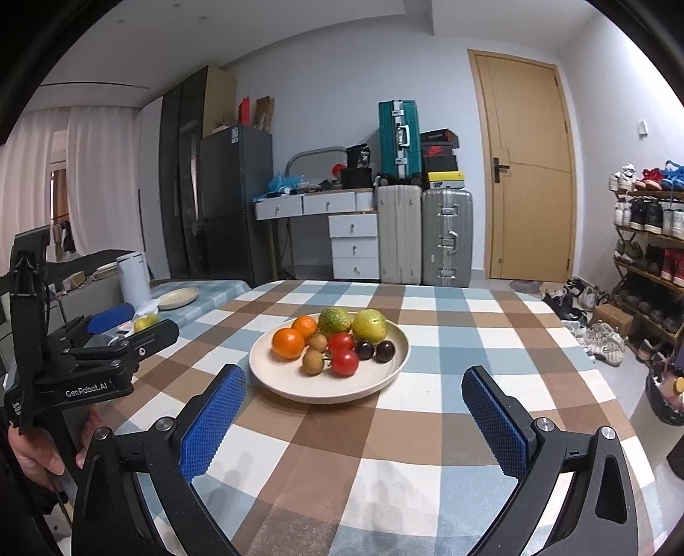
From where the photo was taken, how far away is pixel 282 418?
0.742 ft

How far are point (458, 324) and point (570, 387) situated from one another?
209 millimetres

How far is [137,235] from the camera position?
2319mm

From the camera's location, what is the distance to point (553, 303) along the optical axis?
1.28 metres

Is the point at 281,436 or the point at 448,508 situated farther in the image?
the point at 281,436

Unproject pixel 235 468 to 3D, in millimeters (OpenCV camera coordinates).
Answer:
(-97, 141, 165)

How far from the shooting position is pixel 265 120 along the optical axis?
1982 millimetres

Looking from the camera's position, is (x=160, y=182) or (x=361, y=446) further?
(x=160, y=182)

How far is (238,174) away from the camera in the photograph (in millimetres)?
1766

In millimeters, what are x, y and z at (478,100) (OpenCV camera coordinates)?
(1048, -1644, 1565)

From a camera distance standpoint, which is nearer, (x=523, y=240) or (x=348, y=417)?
(x=348, y=417)

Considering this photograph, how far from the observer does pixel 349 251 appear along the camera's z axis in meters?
1.83

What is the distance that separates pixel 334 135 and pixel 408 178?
2.914 feet

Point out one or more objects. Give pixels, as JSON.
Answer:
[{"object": "fruits", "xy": [331, 344]}, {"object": "cream plate", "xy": [274, 379]}]

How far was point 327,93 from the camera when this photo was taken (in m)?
1.84

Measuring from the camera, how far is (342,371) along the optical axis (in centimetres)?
27.8

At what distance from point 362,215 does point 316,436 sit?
1.65 metres

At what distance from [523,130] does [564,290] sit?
1373mm
